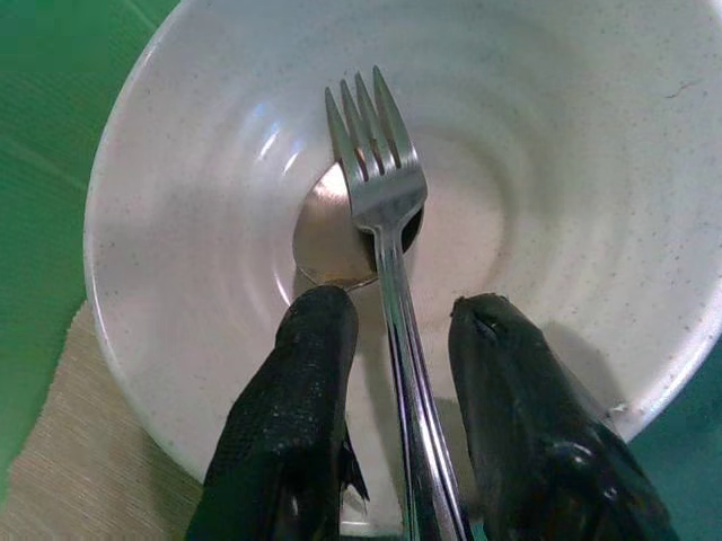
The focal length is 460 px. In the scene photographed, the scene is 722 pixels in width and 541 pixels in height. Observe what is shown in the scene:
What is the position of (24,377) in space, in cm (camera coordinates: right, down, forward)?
(-16.6, 5.2, 22.5)

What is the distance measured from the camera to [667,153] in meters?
0.104

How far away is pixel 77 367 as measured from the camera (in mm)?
235

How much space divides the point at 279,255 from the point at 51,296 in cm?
13.1

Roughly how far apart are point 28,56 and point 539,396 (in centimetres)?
21.8

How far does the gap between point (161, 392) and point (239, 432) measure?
0.072 m

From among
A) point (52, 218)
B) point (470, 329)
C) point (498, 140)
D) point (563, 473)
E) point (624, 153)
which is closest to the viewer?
point (563, 473)

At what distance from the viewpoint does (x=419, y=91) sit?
15.7 cm

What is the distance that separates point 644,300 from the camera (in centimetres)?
9.9

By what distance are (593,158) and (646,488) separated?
0.089m

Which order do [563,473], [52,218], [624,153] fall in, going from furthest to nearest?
[52,218] > [624,153] > [563,473]

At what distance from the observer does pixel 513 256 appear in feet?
0.460

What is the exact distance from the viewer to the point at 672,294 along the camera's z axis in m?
0.094

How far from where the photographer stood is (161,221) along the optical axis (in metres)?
0.154

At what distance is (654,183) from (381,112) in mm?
88

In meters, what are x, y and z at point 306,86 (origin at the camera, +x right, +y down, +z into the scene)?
(-0.020, -0.066, 0.165)

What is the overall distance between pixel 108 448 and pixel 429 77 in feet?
0.735

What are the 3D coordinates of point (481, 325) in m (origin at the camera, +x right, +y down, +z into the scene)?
(0.022, 0.010, 0.087)

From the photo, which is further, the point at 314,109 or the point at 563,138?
the point at 314,109

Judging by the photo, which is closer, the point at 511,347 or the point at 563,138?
the point at 511,347

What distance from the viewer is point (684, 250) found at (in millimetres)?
95

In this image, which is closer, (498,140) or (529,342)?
(529,342)

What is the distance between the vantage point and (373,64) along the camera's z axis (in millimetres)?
158
